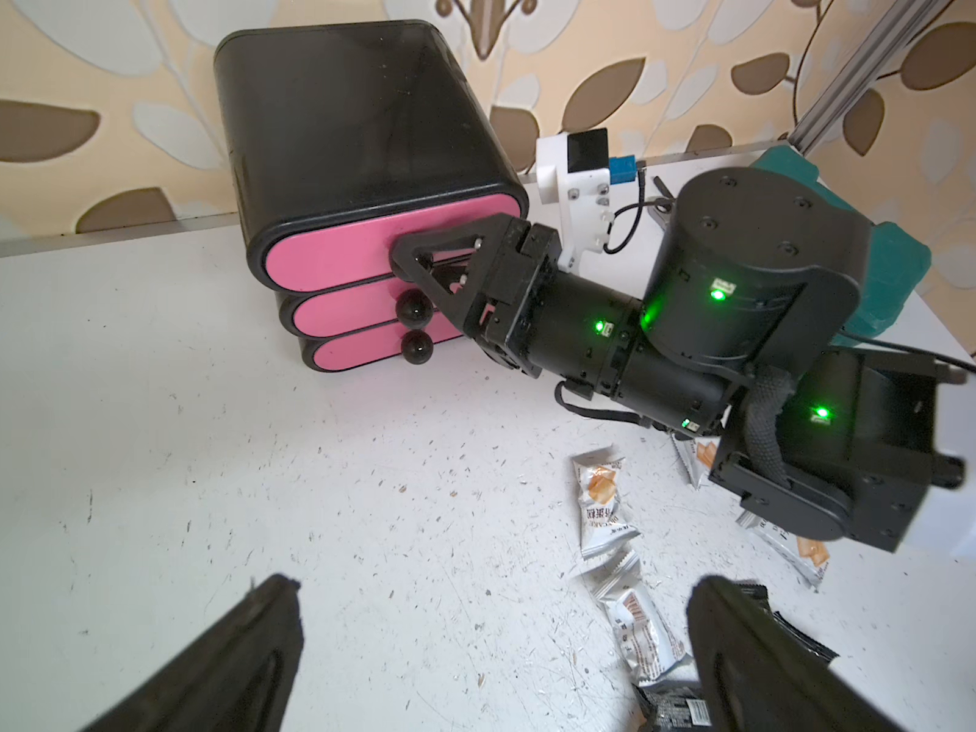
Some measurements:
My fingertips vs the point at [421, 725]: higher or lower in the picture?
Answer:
Higher.
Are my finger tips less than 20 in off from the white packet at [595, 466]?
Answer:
Yes.
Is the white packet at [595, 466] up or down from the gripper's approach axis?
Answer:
Down.
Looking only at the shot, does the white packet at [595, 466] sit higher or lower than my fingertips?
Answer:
Higher.
